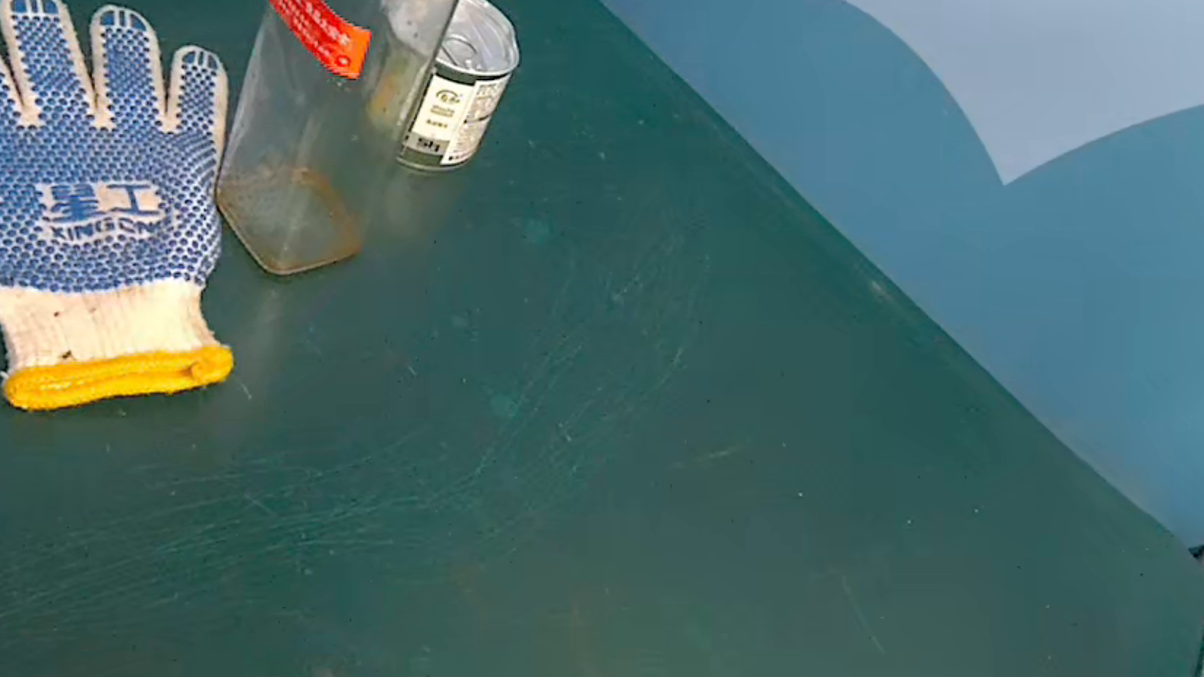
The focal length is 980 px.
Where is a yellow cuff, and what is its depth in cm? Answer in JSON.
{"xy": [77, 381], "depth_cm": 33.1}
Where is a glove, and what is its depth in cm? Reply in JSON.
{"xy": [67, 218], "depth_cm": 36.9}
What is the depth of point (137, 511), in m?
0.323
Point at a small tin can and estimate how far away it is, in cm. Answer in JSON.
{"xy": [475, 66], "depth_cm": 47.3}
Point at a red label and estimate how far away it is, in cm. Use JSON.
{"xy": [330, 35], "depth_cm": 34.5}
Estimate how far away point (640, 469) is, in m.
0.437
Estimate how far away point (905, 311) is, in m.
0.625
